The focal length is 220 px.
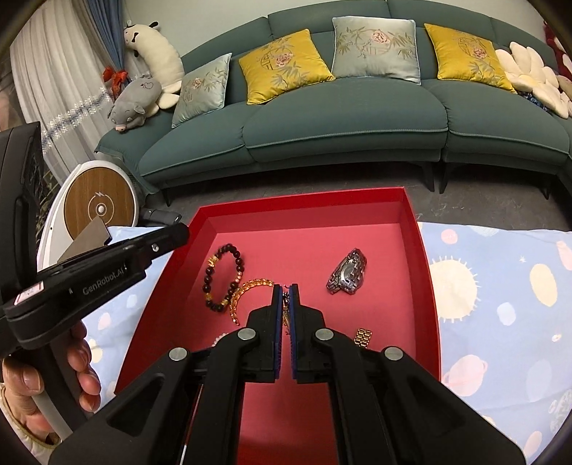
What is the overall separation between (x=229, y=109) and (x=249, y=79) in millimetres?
203

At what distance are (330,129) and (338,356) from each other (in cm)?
67.4

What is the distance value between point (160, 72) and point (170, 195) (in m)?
0.983

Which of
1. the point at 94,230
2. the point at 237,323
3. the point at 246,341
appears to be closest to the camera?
the point at 246,341

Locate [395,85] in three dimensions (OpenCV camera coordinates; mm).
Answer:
(403, -539, 616)

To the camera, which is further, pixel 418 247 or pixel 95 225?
pixel 95 225

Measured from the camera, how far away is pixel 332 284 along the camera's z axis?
19.2 centimetres

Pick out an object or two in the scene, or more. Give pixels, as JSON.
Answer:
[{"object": "thin silvery chain", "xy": [285, 312]}]

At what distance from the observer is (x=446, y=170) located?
26.17 inches

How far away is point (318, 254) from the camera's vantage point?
22.9cm

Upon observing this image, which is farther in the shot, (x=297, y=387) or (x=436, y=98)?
(x=436, y=98)

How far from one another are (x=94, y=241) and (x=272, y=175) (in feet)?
2.949

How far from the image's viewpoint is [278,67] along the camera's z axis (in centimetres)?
83.4

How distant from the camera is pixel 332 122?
24.21 inches

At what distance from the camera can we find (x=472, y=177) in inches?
28.27

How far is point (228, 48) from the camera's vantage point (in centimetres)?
101.1

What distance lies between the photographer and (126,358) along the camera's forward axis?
0.452 ft

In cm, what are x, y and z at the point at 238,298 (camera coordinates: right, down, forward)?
(-4.8, 6.7, 21.5)
